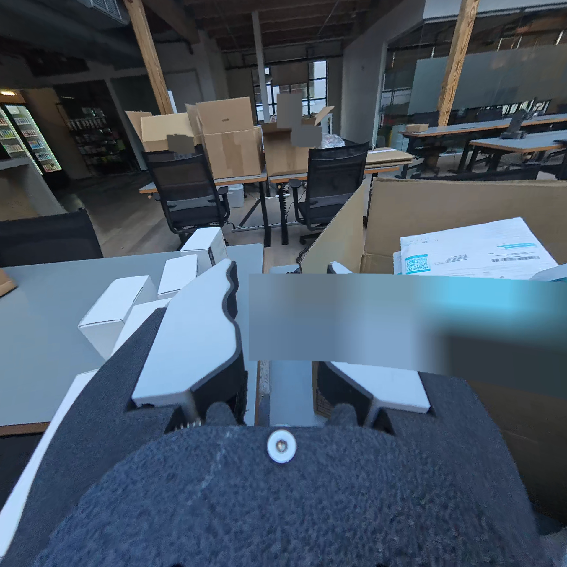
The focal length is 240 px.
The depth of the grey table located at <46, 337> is 21 in.
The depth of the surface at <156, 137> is 83 in.
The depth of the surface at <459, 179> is 34 in.
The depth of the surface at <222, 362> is 3 in.
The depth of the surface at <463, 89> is 193 in.
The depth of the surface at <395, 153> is 93 in.
